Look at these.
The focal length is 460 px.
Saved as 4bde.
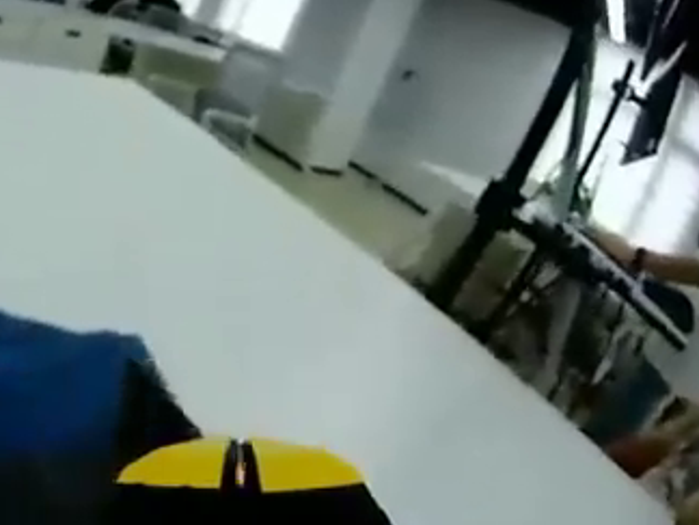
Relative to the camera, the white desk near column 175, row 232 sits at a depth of 36.4 centimetres.
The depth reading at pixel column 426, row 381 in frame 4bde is 35.5 centimetres.
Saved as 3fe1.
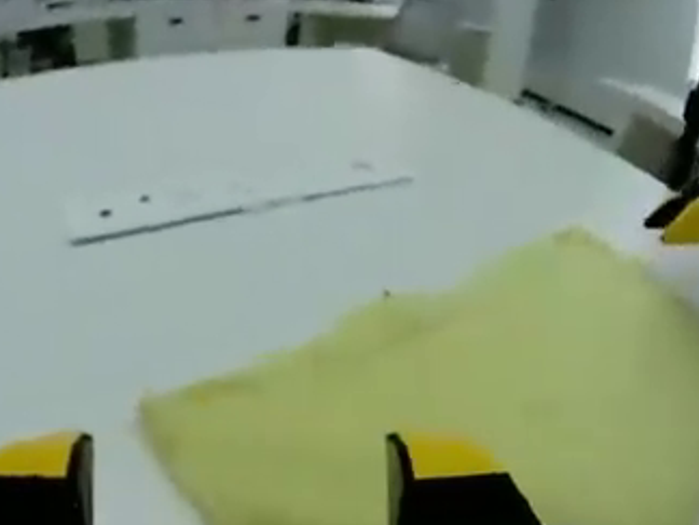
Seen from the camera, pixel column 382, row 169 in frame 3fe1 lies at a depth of 41.5 centimetres.
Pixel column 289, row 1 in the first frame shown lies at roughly 424.5 centimetres from the camera.
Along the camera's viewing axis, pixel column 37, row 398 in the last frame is 16.2 centimetres out.
